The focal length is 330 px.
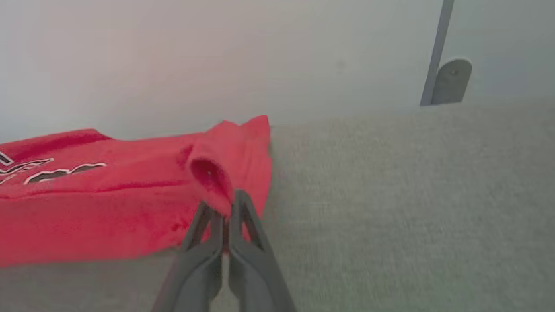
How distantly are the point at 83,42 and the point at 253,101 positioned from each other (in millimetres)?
224

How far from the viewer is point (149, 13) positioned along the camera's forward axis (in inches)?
13.62

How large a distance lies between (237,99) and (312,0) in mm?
152

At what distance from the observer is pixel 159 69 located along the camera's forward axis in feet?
1.30

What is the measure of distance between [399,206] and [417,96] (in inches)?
11.03

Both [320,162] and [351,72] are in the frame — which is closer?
[320,162]

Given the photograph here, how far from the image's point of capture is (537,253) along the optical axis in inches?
7.58

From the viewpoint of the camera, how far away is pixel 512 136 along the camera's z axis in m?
0.26

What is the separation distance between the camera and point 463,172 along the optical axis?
0.23m

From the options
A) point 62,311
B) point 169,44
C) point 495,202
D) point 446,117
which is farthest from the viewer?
point 169,44

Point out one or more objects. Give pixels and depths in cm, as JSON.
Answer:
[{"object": "metal strip", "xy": [445, 20], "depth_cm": 38.4}, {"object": "pale wall", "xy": [128, 1], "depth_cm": 33.4}]

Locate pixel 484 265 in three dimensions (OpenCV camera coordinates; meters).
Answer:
(0.104, 0.055, 0.189)

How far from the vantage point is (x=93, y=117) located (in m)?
0.44

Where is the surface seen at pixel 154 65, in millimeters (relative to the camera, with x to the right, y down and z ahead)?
(-152, -112, 392)

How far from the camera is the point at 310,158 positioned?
0.25 metres

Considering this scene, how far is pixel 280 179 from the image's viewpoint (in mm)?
240

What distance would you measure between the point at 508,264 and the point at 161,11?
35.9cm

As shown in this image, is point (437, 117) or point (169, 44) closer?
point (437, 117)
